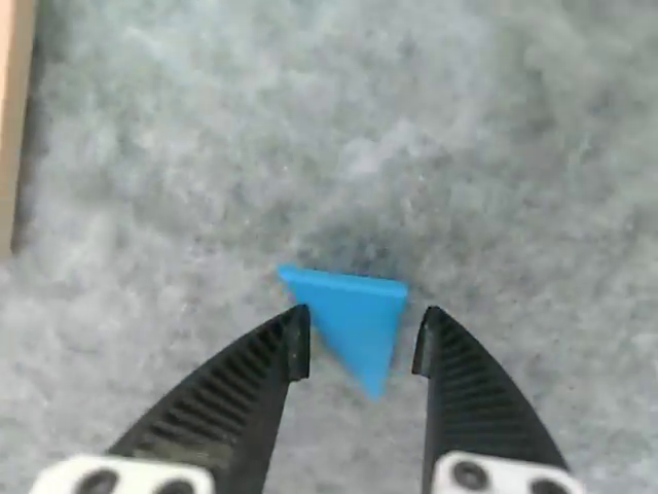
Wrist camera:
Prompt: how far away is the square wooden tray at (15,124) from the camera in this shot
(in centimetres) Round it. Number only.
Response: 10

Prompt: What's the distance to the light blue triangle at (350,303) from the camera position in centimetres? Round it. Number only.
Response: 12

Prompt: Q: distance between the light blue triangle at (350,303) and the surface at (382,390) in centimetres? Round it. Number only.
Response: 4

